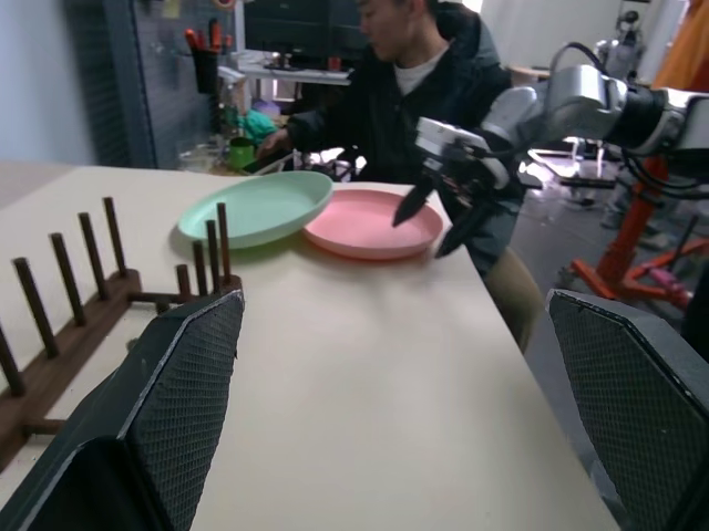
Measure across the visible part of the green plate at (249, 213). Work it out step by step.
Actual size ≈ 18.8 cm
Opposite edges: (182, 233), (331, 190)
Size in pixels = √((331 − 182)² + (233 − 190)²) = 155 px
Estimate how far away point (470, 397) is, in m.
0.32
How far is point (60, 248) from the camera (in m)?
0.30
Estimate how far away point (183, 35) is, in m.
1.19
